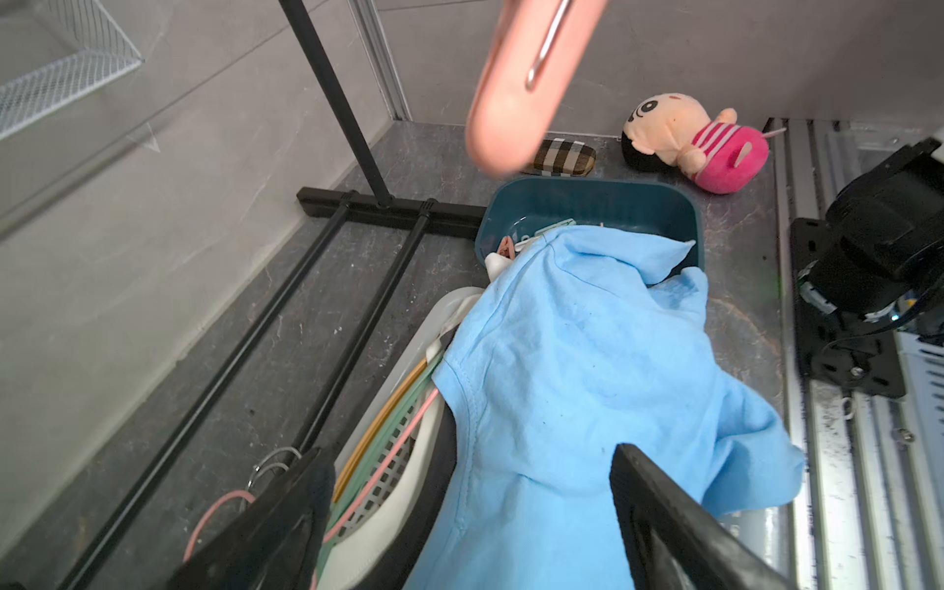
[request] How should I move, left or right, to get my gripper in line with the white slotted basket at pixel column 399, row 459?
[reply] Relative to my fingers, the white slotted basket at pixel column 399, row 459 is on my left.
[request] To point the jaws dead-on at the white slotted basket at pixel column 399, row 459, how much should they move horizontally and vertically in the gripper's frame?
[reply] The in-plane displacement from the gripper axis to the white slotted basket at pixel column 399, row 459 amounts to 5.4 cm left and 13.4 cm down.
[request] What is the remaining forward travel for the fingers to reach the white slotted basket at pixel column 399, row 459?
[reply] The axial distance from the jaws to the white slotted basket at pixel column 399, row 459 is 10.1 cm.
